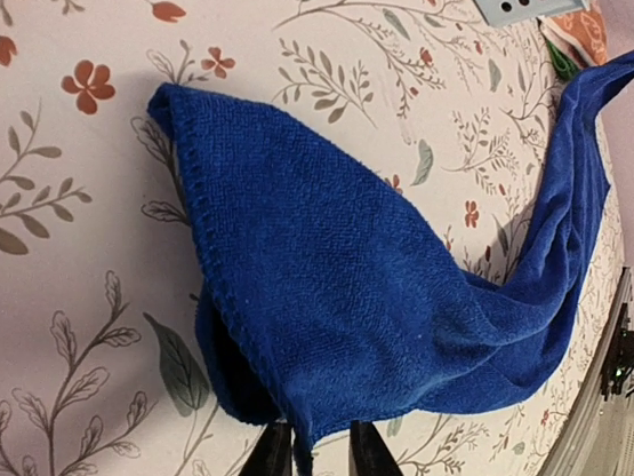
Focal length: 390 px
(1) the spot at pixel [507, 396] or the spot at pixel [64, 199] nearer to camera
Answer in JSON.
Solution: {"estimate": "spot at pixel [64, 199]"}
(2) Which is more close to camera, the spot at pixel [394, 381] or the spot at pixel [75, 328]? Answer in JSON.
Solution: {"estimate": "spot at pixel [75, 328]"}
(3) How distant is the spot at pixel [75, 328] from the spot at pixel [64, 199], in centimeters? Answer in JSON.
Solution: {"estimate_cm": 3.6}
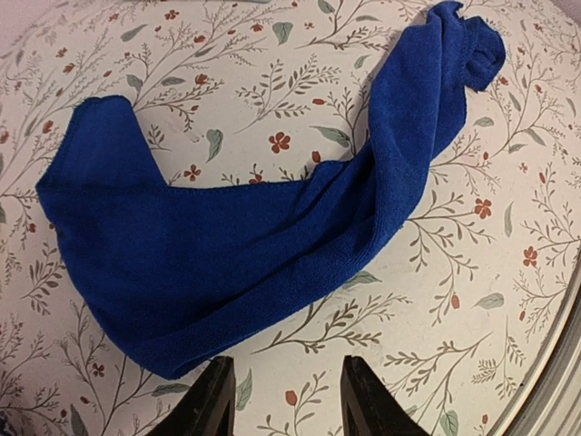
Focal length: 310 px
(4) How distant is the spot at pixel [441, 395] from the spot at pixel [35, 240], in centimeters? Answer in JSON.
Solution: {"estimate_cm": 34.6}
